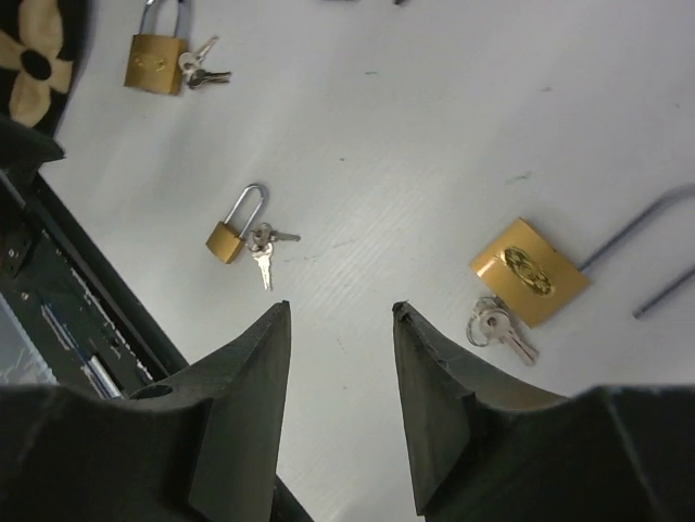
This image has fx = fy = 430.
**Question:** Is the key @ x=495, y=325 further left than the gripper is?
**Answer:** No

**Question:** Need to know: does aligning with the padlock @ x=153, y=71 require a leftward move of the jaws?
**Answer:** Yes

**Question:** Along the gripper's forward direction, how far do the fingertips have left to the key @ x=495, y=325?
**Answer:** Approx. 6.3 centimetres.

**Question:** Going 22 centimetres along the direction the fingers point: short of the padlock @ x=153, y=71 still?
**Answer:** Yes

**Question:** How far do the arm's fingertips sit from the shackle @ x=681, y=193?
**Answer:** 22.4 centimetres away.

